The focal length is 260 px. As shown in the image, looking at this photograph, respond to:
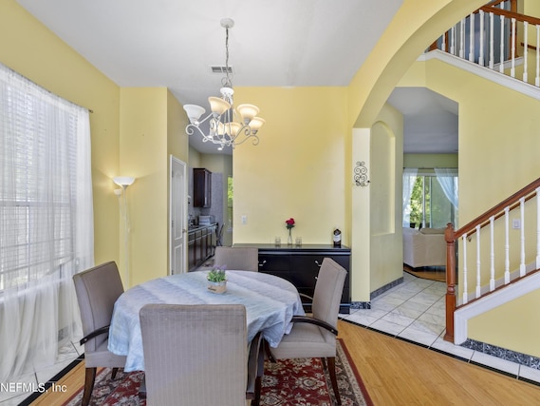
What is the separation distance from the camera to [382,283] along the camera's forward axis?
412 cm

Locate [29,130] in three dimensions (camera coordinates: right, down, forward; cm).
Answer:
(-206, -62, 219)

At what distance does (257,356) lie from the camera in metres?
1.56

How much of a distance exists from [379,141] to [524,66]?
1.75 metres

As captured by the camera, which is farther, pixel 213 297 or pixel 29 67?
pixel 29 67

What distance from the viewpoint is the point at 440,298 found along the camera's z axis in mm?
3887

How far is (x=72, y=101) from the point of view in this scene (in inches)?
109

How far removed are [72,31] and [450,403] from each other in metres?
4.51

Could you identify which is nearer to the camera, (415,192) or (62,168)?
(62,168)

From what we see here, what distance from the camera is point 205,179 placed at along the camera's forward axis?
6.80 m

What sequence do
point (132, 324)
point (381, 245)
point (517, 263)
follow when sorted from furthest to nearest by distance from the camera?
point (381, 245)
point (517, 263)
point (132, 324)

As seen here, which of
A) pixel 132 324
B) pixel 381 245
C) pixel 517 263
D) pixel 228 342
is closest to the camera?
pixel 228 342

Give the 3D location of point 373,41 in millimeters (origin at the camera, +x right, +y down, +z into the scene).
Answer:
(1042, -1629, 2640)

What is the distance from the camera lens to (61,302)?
2552mm

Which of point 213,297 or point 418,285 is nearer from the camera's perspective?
point 213,297

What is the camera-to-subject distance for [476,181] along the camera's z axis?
3213 mm

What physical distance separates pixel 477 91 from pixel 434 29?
1.75m

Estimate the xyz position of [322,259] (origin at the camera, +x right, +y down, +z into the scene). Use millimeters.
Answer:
(665, 717, 3334)

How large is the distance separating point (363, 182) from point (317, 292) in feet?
6.35

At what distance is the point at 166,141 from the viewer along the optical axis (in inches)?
147

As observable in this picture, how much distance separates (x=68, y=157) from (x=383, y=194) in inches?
166

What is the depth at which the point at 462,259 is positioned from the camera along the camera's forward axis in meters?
3.15

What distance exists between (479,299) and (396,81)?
90.4 inches
